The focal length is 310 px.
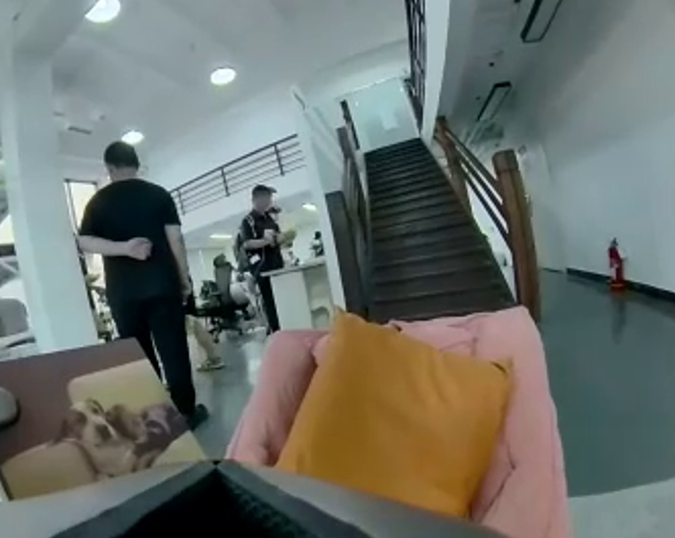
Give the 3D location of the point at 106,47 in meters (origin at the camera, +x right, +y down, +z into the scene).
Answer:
(-3.057, -3.576, 3.348)

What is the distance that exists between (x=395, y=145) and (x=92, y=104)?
5.632 meters

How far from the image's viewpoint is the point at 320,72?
607.6 cm

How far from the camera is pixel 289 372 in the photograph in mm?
744

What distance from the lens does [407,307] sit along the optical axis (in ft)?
9.462

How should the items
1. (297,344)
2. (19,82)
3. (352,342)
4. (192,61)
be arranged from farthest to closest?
(192,61)
(19,82)
(297,344)
(352,342)

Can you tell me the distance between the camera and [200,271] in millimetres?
5953

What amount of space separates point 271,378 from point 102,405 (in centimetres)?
58.9

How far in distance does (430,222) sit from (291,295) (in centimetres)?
203.9

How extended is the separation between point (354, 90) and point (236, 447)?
668.4 centimetres

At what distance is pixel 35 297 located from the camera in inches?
38.03

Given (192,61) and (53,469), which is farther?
(192,61)

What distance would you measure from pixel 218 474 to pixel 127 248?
161.3 centimetres

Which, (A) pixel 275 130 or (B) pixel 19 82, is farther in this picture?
(A) pixel 275 130

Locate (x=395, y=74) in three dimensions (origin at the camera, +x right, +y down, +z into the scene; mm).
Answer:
(1299, -3699, 5861)

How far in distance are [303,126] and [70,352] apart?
294.2 centimetres

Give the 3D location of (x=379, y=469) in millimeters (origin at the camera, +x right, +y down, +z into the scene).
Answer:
(91, 331, 479)

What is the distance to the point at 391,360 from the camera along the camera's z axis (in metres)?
0.585

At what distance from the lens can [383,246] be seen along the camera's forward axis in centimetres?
365.0

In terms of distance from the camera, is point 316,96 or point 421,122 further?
point 316,96

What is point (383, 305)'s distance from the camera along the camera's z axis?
295.0 centimetres

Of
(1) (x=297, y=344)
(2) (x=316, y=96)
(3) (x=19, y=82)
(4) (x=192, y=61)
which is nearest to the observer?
(1) (x=297, y=344)

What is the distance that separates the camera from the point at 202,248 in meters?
6.436
